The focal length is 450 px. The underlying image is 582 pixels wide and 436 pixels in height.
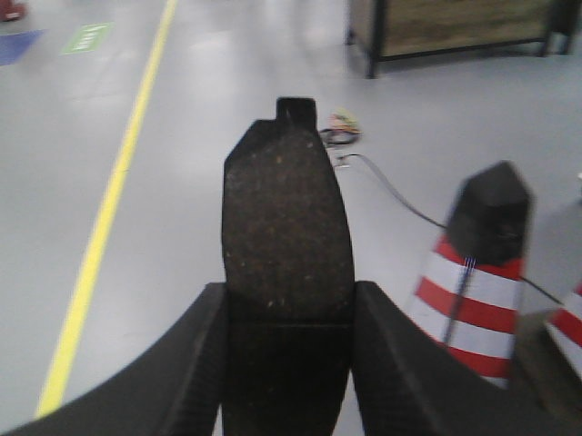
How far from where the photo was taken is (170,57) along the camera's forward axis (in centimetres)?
323.4

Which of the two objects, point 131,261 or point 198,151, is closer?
point 131,261

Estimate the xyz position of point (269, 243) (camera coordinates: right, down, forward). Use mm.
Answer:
(-6, 11, 125)

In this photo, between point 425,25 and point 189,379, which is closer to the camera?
point 189,379

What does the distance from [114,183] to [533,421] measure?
2.112 meters

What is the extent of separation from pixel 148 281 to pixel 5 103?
2.042 metres

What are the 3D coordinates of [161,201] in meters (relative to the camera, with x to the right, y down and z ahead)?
(-0.542, -0.009, 1.888)

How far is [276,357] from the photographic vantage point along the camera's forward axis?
122 mm

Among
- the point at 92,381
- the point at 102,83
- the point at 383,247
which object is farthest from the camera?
the point at 102,83

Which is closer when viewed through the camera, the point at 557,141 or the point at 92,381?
the point at 92,381

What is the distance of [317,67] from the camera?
2.910m

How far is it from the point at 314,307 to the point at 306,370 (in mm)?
19

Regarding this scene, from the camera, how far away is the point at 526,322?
1259 mm

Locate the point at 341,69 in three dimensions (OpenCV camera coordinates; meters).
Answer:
(0.327, -0.855, 2.858)

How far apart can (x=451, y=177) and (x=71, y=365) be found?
60.58 inches

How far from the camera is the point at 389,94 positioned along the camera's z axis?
2.534m

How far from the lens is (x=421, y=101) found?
2437 mm

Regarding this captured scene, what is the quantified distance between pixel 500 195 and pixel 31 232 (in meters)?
1.722

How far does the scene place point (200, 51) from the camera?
10.844ft

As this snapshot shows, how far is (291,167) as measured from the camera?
0.441ft

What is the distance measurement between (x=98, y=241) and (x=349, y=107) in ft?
4.738

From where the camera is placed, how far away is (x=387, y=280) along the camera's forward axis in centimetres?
146.0

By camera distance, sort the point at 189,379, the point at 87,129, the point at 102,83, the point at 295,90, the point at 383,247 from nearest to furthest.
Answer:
the point at 189,379
the point at 383,247
the point at 87,129
the point at 295,90
the point at 102,83
